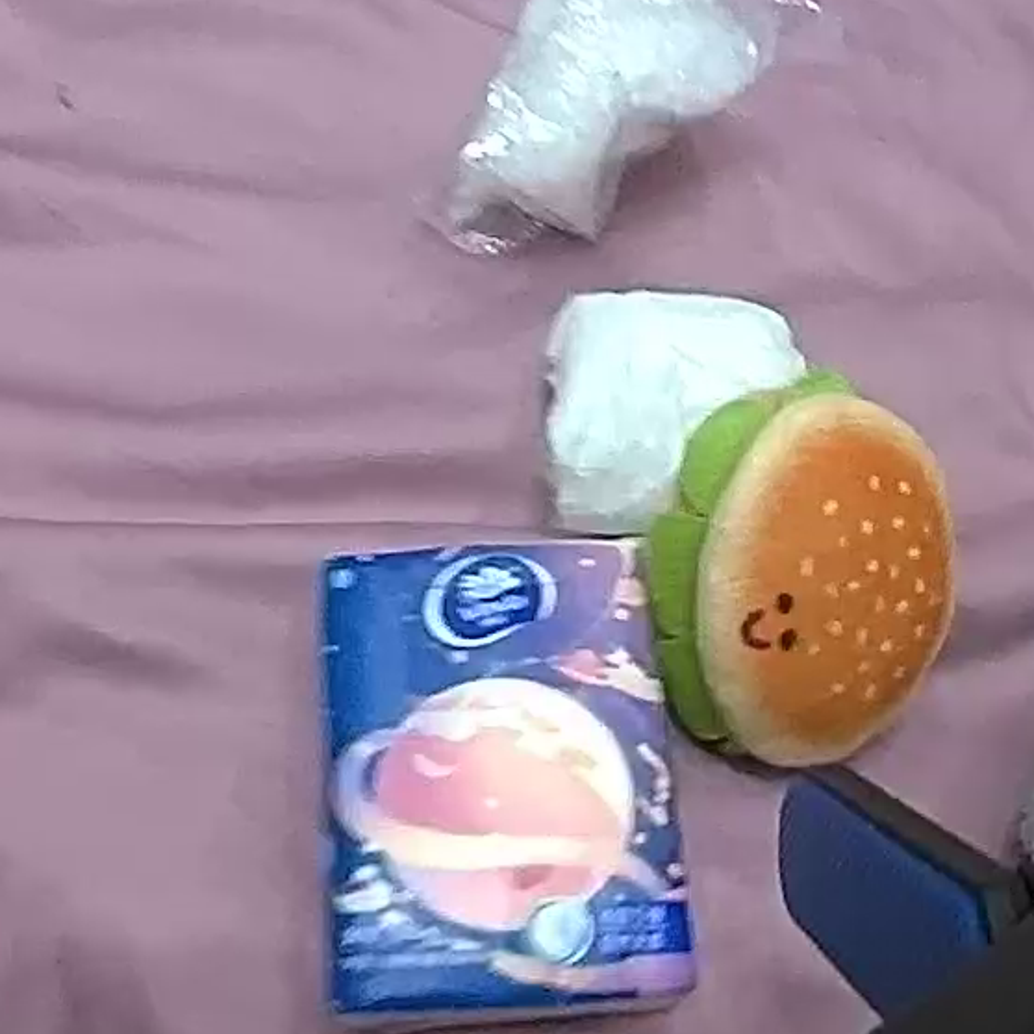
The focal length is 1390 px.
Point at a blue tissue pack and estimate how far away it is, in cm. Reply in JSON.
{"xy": [504, 855], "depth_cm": 18.7}
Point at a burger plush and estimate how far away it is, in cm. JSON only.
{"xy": [803, 545], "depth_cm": 19.3}
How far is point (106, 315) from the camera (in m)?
0.267
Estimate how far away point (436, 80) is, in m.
0.303
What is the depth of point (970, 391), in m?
0.257
